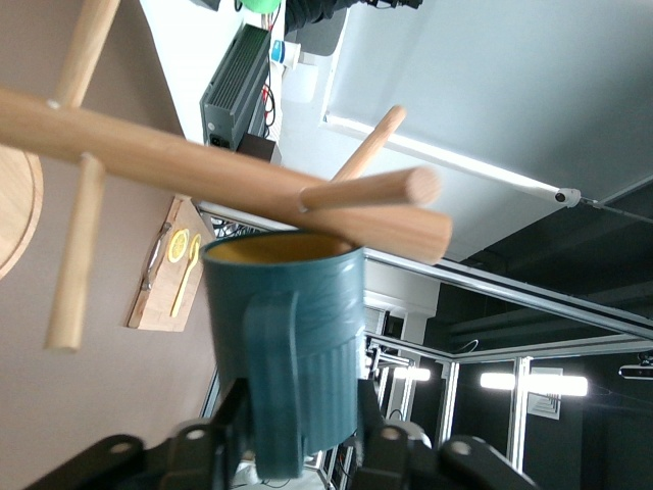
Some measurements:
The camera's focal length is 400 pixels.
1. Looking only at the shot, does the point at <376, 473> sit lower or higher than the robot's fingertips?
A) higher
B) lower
B
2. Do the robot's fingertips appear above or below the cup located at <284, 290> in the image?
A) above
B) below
B
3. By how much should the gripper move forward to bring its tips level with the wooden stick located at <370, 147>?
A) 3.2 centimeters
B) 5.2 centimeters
B
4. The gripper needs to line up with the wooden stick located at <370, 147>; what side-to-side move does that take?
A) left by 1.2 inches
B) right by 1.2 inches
B
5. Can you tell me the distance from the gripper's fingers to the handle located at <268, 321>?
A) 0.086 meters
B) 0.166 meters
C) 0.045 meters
C
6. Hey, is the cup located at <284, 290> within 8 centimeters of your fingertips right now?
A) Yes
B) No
A
